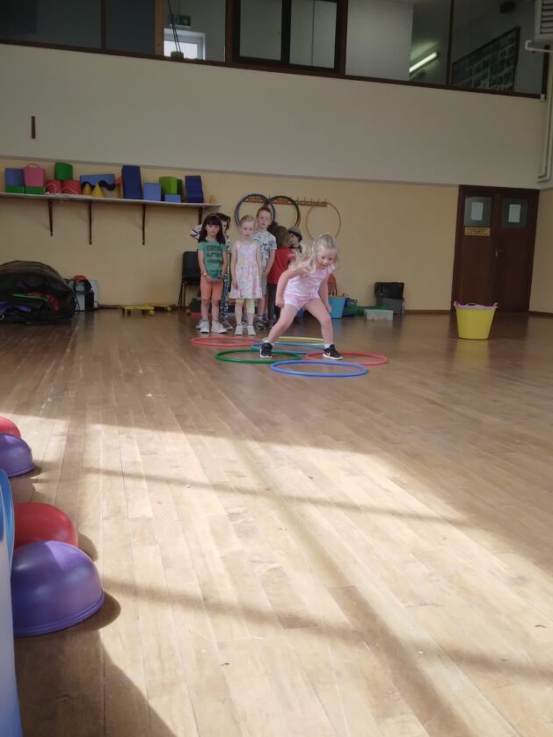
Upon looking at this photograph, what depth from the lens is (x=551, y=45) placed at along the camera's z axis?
1033 centimetres

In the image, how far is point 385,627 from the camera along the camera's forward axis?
4.43 ft

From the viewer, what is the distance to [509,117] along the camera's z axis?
1060 centimetres

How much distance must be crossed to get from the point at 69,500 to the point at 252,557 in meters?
0.68

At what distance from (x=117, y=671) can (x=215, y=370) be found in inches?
130

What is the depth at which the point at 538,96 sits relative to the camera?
10706 mm

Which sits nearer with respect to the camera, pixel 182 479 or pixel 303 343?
pixel 182 479

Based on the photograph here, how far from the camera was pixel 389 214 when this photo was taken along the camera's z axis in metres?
10.4

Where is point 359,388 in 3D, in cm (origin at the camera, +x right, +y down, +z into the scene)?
(50, 12, 393)

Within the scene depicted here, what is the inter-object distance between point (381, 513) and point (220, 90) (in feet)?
28.4

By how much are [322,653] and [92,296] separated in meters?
8.40

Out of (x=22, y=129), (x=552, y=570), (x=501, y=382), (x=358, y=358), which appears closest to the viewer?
(x=552, y=570)

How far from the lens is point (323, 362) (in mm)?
4869

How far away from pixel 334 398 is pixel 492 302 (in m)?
8.41

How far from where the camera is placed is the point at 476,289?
437 inches

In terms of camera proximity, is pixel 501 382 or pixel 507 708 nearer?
pixel 507 708

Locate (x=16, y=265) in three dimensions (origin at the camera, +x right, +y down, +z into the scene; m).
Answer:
(-3.03, -1.20, 7.47)

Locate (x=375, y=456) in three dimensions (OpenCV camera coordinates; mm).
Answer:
(391, 346, 2556)

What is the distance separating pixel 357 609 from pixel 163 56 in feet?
30.5

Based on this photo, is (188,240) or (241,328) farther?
(188,240)

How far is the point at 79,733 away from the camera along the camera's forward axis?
103 centimetres

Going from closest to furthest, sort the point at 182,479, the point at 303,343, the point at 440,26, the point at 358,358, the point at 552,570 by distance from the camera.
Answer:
the point at 552,570
the point at 182,479
the point at 358,358
the point at 303,343
the point at 440,26

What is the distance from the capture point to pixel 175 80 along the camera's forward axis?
916 centimetres
